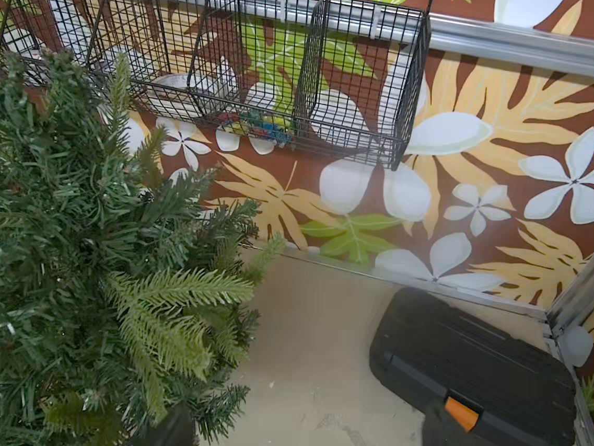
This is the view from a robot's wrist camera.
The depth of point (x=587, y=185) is 49 centimeters.
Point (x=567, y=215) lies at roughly 52 centimeters from the camera.
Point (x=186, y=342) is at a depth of 17 centimeters.
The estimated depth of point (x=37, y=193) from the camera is 22 centimeters.
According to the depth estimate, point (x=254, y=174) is 62 centimeters from the camera.
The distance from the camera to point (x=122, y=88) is 28 centimeters.
